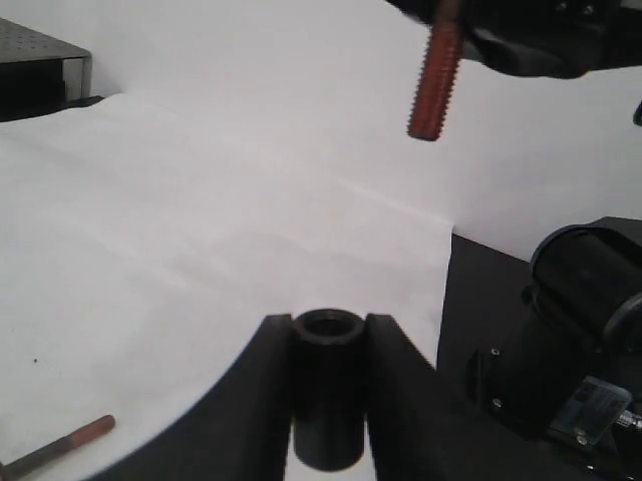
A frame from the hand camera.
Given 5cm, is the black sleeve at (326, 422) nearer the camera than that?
no
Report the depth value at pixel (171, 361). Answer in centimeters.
It's about 36.7cm away.
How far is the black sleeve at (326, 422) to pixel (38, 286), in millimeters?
~372mm
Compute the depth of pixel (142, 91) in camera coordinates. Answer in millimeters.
The depth is 806mm.
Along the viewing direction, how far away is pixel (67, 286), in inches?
16.1in.
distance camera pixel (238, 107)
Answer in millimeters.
Approximately 764mm.
